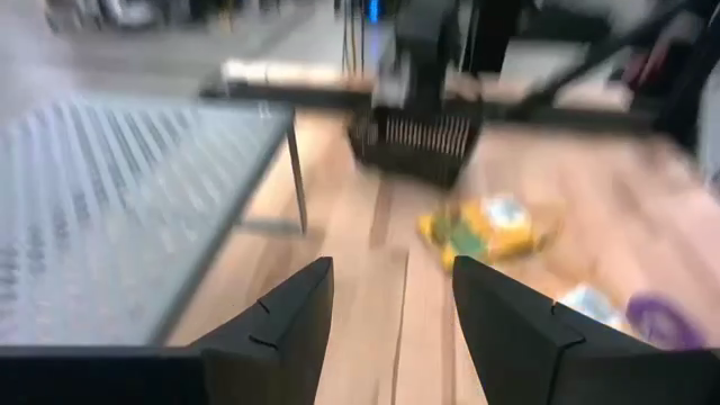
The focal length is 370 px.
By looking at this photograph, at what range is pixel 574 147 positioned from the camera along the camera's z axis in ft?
1.670

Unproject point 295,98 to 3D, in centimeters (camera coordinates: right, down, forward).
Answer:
(-11.5, -18.2, 61.8)

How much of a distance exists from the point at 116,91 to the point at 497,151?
298.6 centimetres

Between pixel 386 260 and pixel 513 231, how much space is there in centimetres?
13.5

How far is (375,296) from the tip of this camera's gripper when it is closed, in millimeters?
223

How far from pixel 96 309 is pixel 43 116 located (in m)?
0.224

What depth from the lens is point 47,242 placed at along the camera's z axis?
0.189 meters

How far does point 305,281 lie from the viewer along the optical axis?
8.5cm

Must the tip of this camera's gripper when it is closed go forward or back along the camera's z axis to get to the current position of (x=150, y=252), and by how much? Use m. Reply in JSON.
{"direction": "forward", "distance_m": 0.073}

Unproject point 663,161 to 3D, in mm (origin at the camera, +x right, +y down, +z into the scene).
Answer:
(403, -59, 483)

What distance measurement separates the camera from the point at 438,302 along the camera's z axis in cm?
32.0

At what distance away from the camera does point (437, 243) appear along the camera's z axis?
36.3cm

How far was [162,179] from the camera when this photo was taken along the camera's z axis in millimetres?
232

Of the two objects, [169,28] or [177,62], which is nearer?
[177,62]

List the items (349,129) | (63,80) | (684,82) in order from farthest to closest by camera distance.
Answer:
1. (63,80)
2. (684,82)
3. (349,129)

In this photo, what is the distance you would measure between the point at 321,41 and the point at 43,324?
3.663 meters

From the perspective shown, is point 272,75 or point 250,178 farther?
point 272,75

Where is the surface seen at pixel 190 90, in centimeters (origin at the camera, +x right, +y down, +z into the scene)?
(-124.6, -83.2, 261.7)

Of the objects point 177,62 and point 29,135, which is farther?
point 177,62

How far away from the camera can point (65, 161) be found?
0.805 feet

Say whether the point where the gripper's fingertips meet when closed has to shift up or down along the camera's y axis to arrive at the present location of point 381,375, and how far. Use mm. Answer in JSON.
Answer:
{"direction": "down", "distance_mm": 107}

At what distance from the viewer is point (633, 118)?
538 millimetres

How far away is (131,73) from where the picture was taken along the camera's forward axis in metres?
2.840

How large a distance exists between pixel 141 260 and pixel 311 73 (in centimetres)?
58.2

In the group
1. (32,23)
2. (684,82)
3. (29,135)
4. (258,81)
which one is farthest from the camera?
(32,23)

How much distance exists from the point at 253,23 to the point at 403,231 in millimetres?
4207

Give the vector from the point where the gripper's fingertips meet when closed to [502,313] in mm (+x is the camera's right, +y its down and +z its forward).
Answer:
(20, 4, -32)
